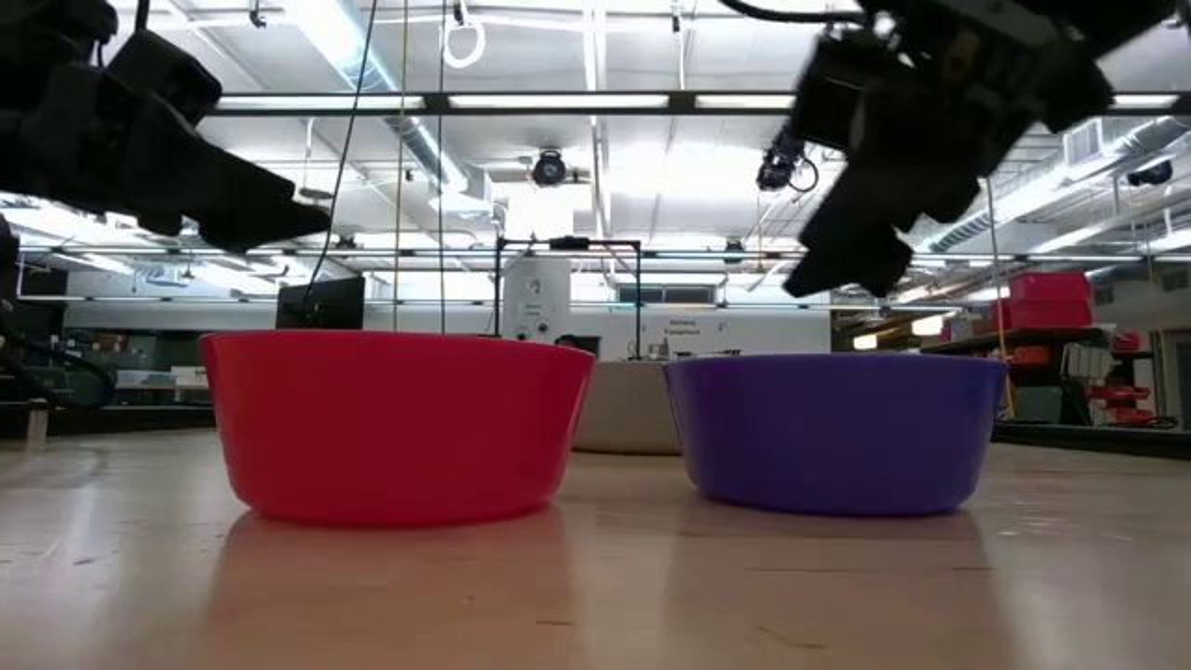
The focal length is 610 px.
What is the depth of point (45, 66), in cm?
36.4
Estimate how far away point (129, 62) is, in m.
0.363
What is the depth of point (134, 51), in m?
0.364
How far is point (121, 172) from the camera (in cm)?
31.5
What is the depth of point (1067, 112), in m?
0.348
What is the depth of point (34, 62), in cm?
36.0
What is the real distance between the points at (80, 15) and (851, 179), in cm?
46.4
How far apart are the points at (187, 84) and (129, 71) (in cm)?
3.0
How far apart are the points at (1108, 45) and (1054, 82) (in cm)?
6.4
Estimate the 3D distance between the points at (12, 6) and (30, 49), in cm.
2.4
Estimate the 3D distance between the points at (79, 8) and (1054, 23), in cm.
51.9
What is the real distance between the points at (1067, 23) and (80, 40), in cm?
57.3
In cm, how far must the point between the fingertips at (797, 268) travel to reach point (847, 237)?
2.8
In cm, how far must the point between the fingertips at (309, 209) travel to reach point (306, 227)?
3.6
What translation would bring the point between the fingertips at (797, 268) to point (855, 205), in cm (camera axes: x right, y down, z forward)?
1.9, -2.6, -2.3
